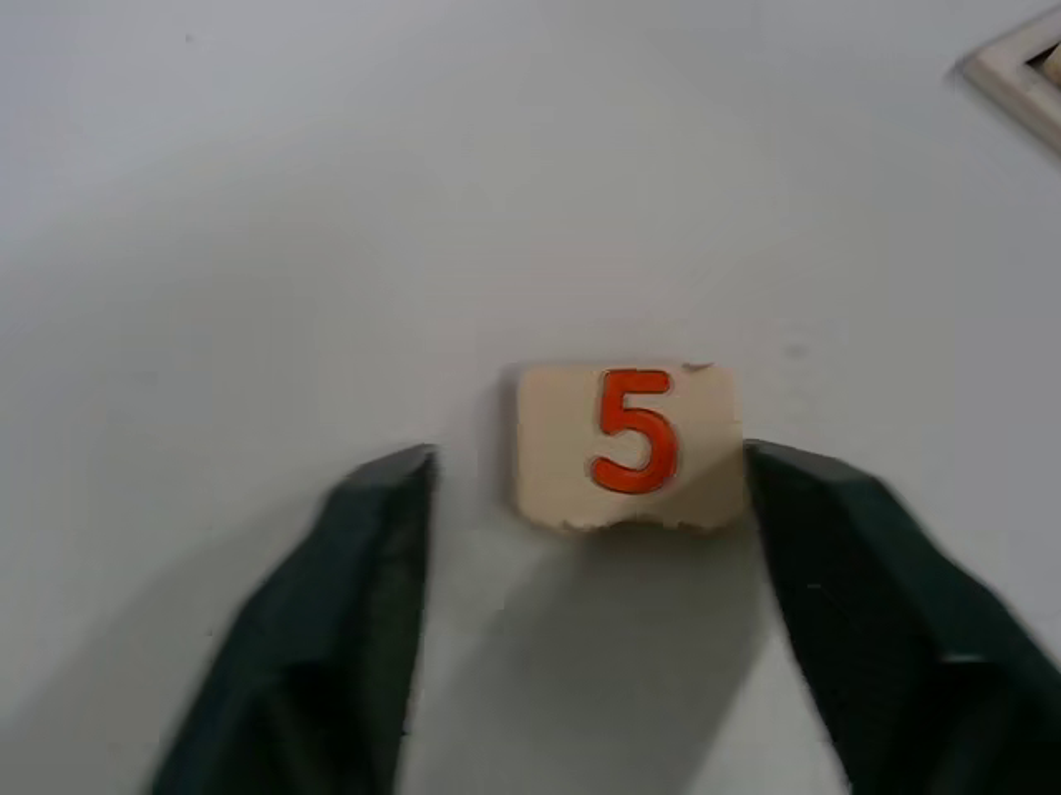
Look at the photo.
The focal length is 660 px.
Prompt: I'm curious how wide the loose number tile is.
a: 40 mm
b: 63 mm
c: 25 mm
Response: c

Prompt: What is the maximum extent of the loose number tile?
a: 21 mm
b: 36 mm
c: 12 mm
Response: b

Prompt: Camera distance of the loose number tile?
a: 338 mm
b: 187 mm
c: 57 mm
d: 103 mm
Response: d

